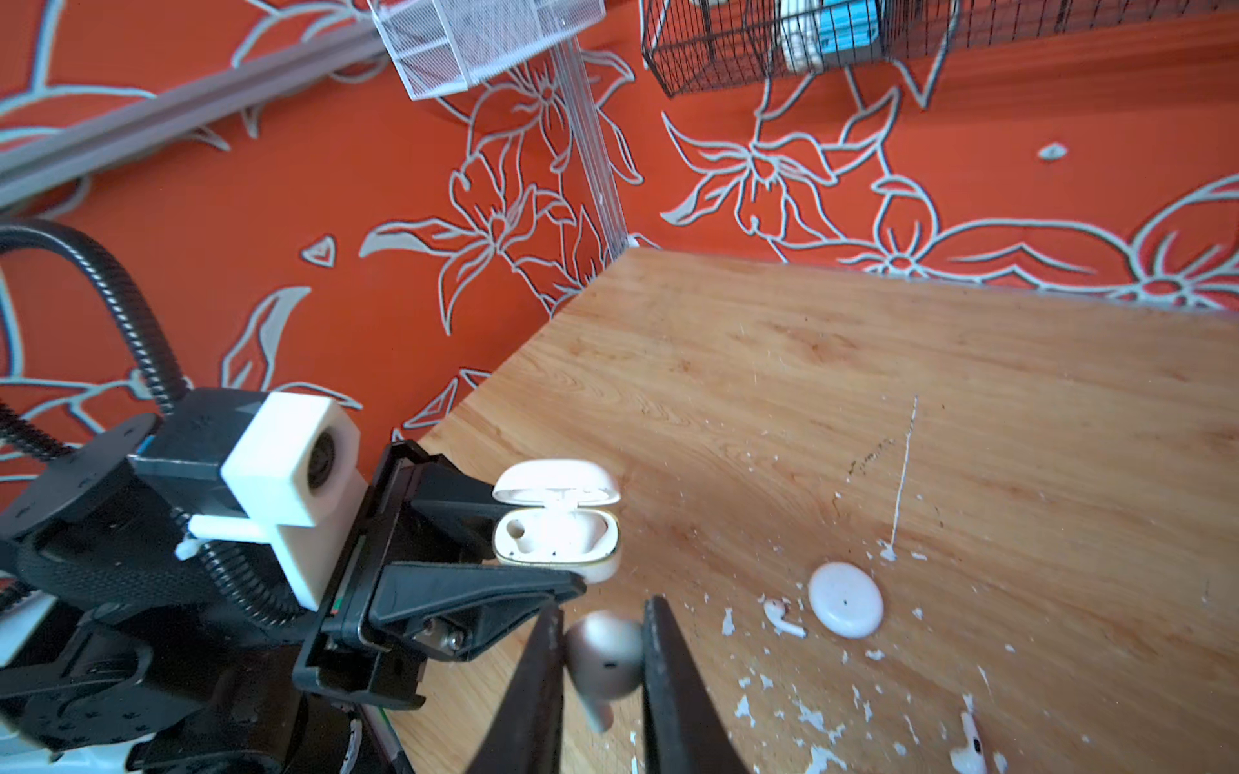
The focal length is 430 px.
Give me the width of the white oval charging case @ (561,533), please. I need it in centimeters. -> 5.0
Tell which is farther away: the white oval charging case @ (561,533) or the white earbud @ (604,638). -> white oval charging case
